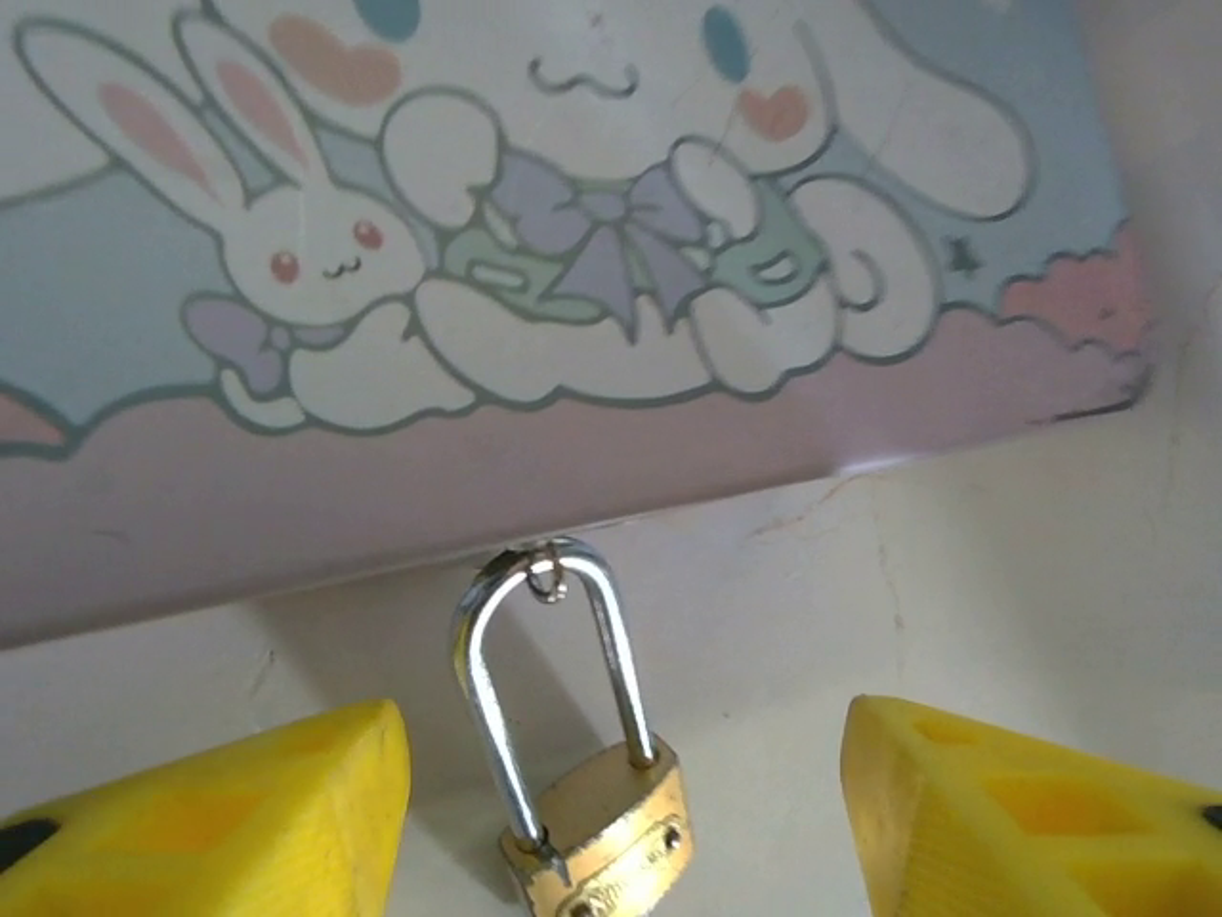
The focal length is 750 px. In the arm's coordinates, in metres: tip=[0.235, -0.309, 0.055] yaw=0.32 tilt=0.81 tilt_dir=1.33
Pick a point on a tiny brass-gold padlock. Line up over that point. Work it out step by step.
Tiny brass-gold padlock: pixel (596, 845)
Going straight down, the gripper lands at: (513, 708)
Gap right in the image ≈ 0.005 m
Gap up in the image ≈ -0.017 m
Image right, in the arm's axes = (cos(yaw), sin(yaw)) = (cos(0.32), sin(0.32)) = (0.949, 0.315)
Image up, in the arm's axes = (-sin(yaw), cos(yaw)) = (-0.315, 0.949)
Move = gap right · image right + gap up · image up = 0.005 · (0.949, 0.315) + (-0.017) · (-0.315, 0.949) = (0.010, -0.015) m
New position = tip + move = (0.235, -0.309) + (0.010, -0.015) = (0.245, -0.324) m
Length of the move = √(0.010² + (-0.015)²) = 0.018 m
Lined up before the move (within 0.02 m)? 0.018 < 0.02, so yes
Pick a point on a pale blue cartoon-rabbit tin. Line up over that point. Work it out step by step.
Pale blue cartoon-rabbit tin: pixel (575, 287)
Going straight down, the gripper lands at: (513, 708)
Gap right in the image ≈ -0.023 m, after correcting for the viewing angle (in raw pixels, the point is right of the landing spot)
Gap up in the image ≈ 0.042 m
Image right, in the arm's axes = (cos(yaw), sin(yaw)) = (cos(0.32), sin(0.32)) = (0.949, 0.315)
Image up, in the arm's axes = (-sin(yaw), cos(yaw)) = (-0.315, 0.949)
Move = gap right · image right + gap up · image up = -0.023 · (0.949, 0.315) + 0.042 · (-0.315, 0.949) = (-0.035, 0.033) m
New position = tip + move = (0.235, -0.309) + (-0.035, 0.033) = (0.200, -0.276) m
Length of the move = √((-0.035)² + 0.033²) = 0.048 m
Lined up before the move (within 0.02 m)? 0.048 ≥ 0.02, so no
